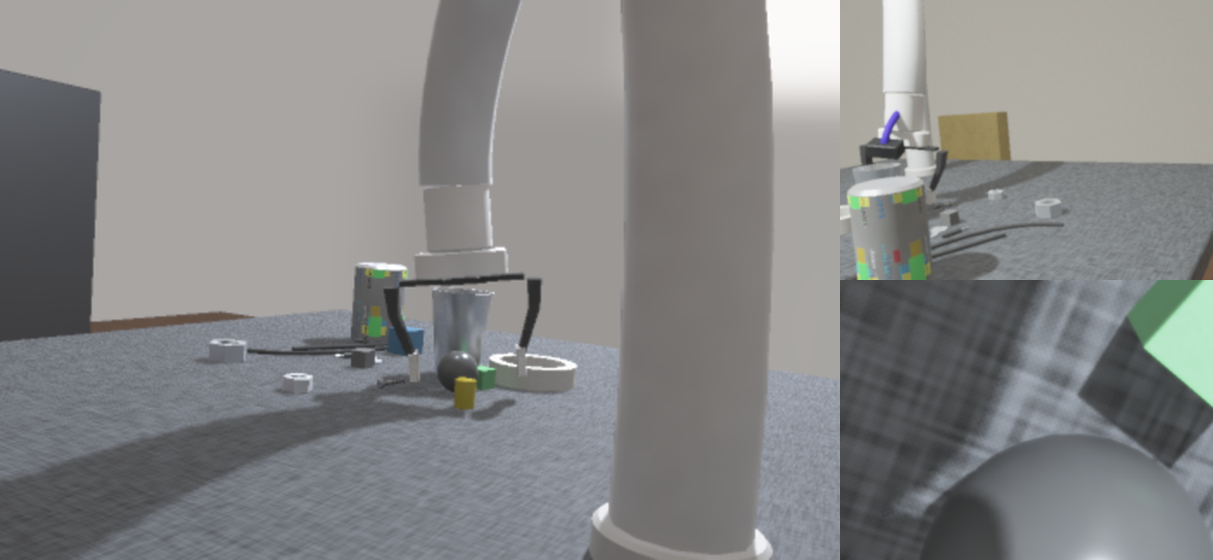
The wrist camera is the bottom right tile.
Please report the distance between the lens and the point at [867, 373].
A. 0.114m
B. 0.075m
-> A. 0.114m
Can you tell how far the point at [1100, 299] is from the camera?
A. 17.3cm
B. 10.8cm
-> B. 10.8cm
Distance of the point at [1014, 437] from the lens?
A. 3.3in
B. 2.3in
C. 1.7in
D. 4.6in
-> D. 4.6in
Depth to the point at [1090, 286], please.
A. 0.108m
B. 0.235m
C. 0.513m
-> A. 0.108m
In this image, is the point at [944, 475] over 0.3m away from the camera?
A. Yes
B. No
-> B. No
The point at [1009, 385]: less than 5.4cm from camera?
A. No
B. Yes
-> A. No
